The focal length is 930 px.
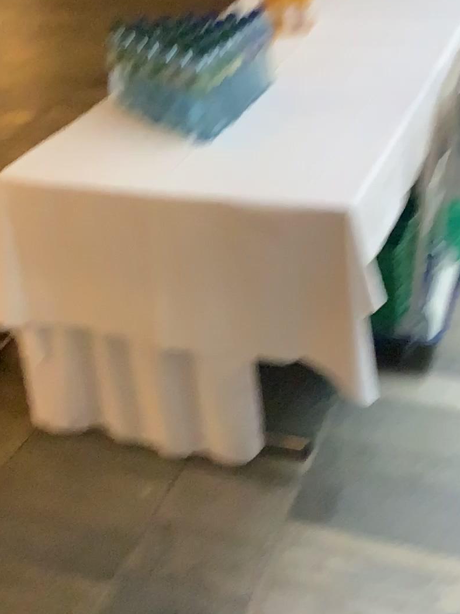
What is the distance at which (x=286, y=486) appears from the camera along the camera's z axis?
2.16m

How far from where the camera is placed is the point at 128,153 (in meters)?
2.13

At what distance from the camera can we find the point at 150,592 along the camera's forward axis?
1.93 metres

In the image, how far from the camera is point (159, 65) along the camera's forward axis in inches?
88.0

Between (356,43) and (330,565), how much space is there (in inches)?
51.7

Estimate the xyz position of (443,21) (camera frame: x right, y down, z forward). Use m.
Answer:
(0.56, -0.75, 2.49)

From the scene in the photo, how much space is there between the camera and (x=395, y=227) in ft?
7.29

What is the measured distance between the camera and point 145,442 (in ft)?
7.73

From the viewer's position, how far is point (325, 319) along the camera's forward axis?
6.93ft

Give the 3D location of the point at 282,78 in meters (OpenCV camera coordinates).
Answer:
(0.13, -0.56, 2.28)

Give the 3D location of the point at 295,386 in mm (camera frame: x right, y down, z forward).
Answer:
(164, 199, 2376)

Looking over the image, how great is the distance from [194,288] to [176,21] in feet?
2.24

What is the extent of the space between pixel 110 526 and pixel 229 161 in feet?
2.80

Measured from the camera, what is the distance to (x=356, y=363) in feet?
7.13

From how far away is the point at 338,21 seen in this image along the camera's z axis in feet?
8.50

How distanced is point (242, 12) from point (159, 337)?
809 mm
